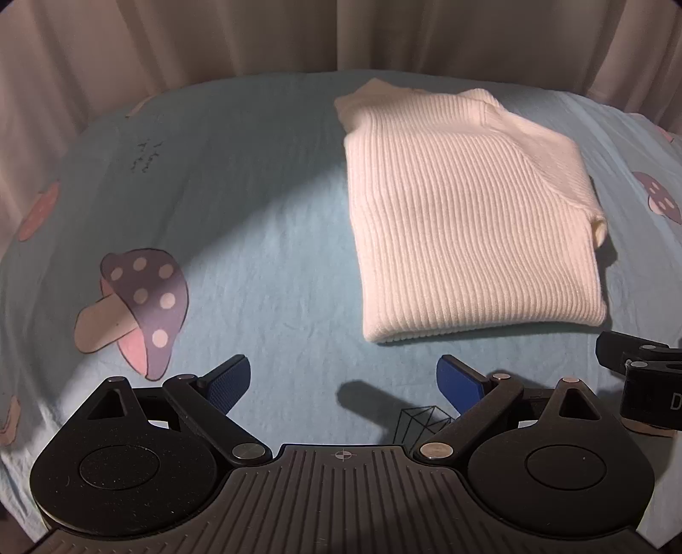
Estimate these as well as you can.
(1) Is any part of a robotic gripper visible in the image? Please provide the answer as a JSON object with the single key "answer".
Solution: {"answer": "yes"}
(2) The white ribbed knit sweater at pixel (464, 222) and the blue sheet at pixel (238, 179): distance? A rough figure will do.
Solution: roughly 0.22 m
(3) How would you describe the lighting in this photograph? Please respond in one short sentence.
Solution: The lighting is uneven, with brighter areas and distinct shadows.
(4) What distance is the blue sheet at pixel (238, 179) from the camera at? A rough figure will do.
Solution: roughly 0.29 m
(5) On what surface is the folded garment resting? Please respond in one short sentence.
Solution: It is resting on a light blue fabric sheet decorated with mushrooms.
